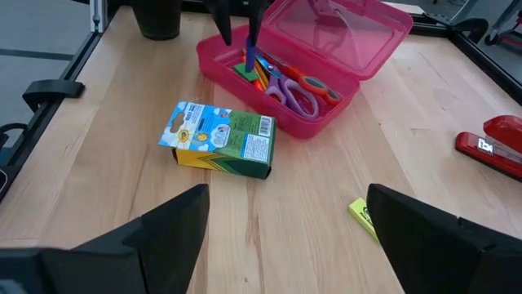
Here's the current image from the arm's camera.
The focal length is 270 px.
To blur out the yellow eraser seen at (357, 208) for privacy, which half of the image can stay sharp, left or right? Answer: left
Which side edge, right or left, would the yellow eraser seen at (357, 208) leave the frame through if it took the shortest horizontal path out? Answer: right
